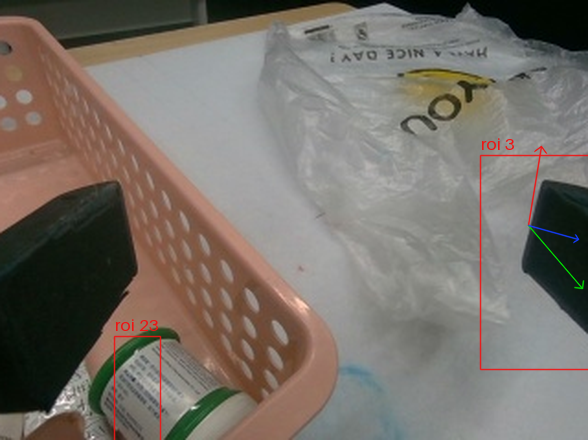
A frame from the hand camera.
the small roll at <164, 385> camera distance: 14cm
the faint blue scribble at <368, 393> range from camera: 18cm
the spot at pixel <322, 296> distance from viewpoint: 22cm
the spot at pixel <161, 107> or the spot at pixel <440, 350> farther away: The spot at pixel <161, 107>
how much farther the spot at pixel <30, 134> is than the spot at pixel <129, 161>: 9cm
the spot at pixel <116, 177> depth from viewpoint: 21cm
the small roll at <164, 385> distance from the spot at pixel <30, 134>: 23cm
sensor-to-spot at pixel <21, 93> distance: 27cm
